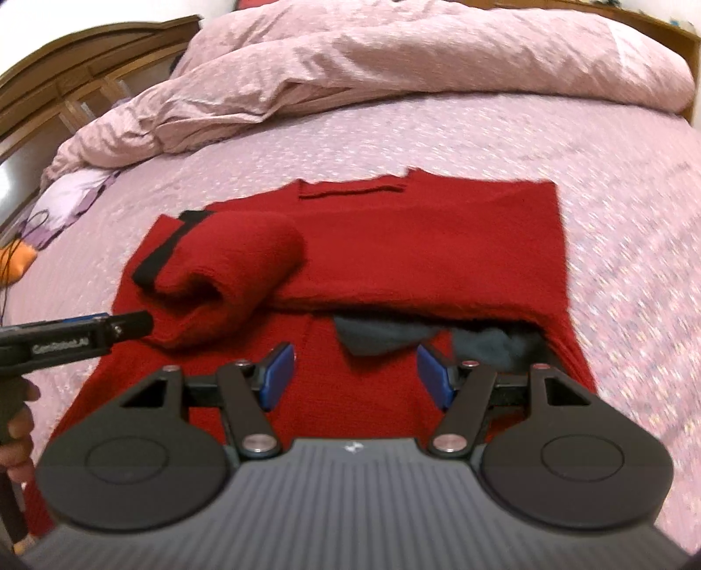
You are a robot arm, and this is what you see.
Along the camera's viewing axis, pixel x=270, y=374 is 0.098 m out.
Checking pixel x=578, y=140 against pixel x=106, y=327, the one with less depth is pixel x=106, y=327.
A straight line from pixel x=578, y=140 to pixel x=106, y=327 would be 0.586 m long.
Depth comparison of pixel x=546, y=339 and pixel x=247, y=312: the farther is pixel x=247, y=312.
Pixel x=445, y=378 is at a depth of 0.095 m.
